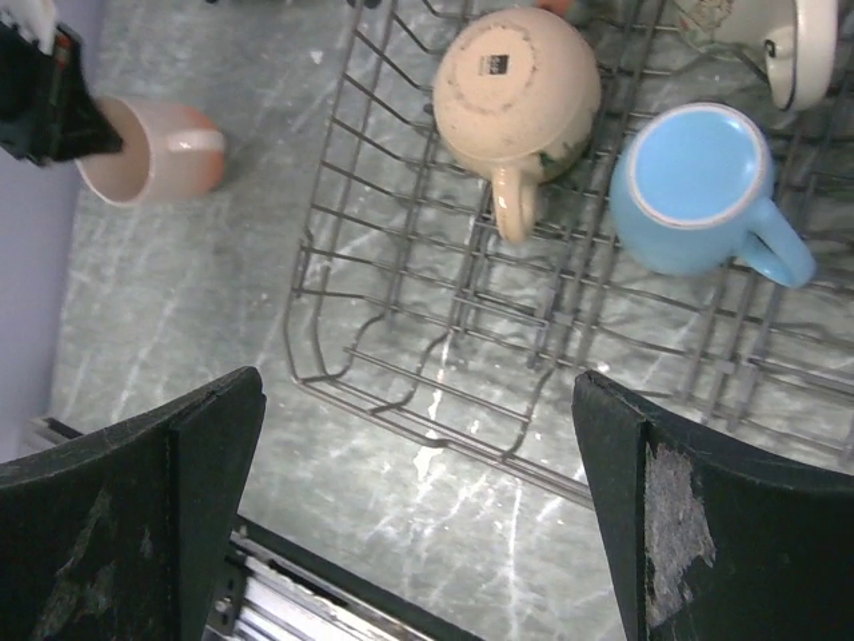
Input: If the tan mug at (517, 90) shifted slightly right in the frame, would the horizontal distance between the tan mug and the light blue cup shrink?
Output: Yes.
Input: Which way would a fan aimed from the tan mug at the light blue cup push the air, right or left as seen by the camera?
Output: Right.
